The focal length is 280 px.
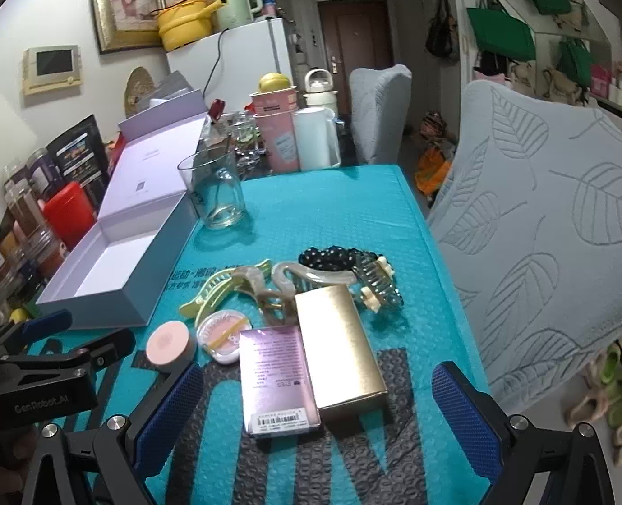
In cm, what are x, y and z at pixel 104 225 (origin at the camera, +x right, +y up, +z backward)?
(-39.2, 6.2, -42.2)

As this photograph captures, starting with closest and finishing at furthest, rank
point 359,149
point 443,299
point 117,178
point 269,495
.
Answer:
point 269,495
point 443,299
point 117,178
point 359,149

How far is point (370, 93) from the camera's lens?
71.8 centimetres

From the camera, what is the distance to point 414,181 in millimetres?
1914

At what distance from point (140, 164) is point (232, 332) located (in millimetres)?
427

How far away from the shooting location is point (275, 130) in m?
0.466

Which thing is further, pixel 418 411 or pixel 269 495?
pixel 418 411

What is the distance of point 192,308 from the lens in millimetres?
256

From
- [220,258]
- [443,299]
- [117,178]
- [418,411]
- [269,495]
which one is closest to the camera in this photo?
[269,495]

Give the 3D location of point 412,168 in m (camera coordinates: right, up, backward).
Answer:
(0.808, 0.696, -2.085)

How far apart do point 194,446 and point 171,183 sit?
0.389 meters

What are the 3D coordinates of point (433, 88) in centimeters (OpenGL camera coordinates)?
(109.8, 153.9, -205.9)

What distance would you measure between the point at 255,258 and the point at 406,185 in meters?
0.248

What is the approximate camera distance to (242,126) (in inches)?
25.59

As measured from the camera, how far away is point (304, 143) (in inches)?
18.64

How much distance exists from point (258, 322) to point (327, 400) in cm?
11.7

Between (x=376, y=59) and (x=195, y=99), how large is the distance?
355.5 centimetres

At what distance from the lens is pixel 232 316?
0.245 meters

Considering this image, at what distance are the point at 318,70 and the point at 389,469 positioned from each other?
37.74 inches

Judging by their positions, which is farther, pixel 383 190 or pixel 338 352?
pixel 383 190

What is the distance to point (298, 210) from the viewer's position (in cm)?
40.4

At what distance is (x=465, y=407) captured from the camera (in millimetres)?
71

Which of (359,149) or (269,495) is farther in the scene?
(359,149)
